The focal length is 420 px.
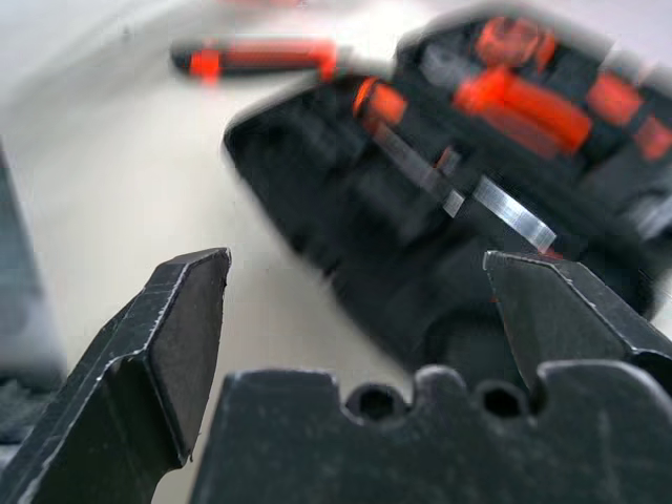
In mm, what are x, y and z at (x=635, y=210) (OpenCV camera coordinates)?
(173, -22, 235)

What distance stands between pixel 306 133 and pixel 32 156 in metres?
0.198

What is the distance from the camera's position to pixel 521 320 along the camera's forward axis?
0.086 m

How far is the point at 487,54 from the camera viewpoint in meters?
0.314

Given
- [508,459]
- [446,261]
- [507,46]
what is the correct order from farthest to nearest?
[507,46]
[446,261]
[508,459]

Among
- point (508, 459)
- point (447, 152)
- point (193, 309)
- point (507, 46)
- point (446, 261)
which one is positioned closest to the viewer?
point (508, 459)

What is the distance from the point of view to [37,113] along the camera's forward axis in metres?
0.319

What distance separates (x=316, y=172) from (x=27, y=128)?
8.95 inches

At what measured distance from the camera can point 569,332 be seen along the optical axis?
68mm

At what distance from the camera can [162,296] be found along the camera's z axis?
0.067m

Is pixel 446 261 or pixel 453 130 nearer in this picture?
pixel 446 261

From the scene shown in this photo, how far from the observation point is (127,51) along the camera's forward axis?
36.4 cm

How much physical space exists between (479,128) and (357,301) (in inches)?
5.76

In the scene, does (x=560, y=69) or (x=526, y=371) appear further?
(x=560, y=69)

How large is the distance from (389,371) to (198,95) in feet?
0.847

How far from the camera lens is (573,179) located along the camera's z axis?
0.246 m

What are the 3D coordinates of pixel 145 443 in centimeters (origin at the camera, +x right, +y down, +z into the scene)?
(-2.8, 2.9, 6.1)

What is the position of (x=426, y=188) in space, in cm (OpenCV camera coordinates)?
(5.7, -3.7, 25.0)

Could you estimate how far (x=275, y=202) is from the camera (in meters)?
0.240

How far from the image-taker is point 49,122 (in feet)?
1.028

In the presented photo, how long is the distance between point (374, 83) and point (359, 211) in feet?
0.363

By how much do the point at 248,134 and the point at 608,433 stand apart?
26.3cm

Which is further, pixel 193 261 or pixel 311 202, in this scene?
pixel 311 202
